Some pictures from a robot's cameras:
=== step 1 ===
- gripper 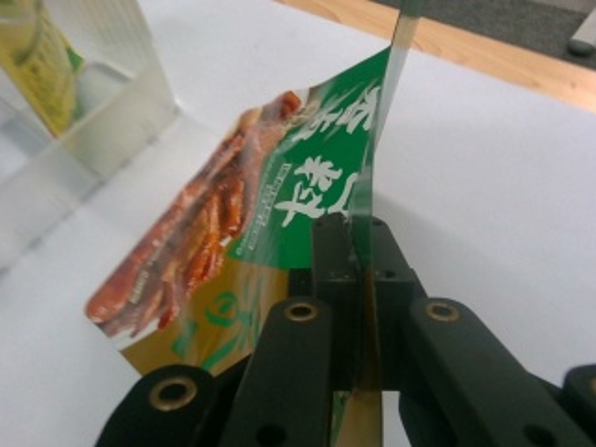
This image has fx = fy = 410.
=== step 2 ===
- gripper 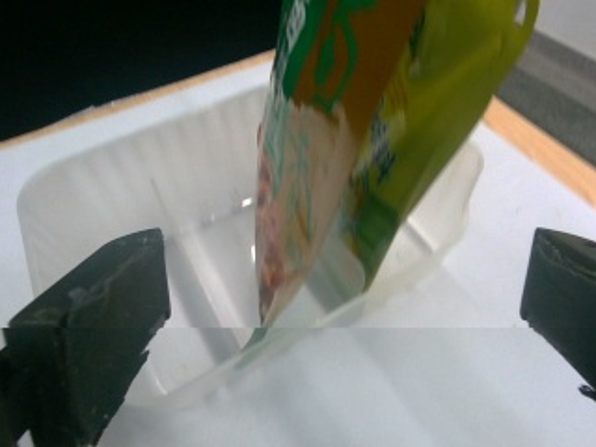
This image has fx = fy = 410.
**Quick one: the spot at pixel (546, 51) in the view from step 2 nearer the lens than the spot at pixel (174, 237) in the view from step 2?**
No

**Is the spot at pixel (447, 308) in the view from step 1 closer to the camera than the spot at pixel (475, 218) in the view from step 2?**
Yes

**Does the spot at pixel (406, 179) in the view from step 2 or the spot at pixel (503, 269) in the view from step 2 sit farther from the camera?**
The spot at pixel (503, 269) in the view from step 2

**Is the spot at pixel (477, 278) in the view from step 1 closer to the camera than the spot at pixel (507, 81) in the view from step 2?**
Yes

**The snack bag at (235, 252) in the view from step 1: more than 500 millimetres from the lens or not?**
No

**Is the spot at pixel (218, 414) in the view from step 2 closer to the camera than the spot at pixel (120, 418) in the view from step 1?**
No

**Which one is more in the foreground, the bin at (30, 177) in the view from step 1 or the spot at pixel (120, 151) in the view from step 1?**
The bin at (30, 177) in the view from step 1

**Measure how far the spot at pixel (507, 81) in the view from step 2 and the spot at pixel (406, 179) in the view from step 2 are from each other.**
Approximately 1575 millimetres

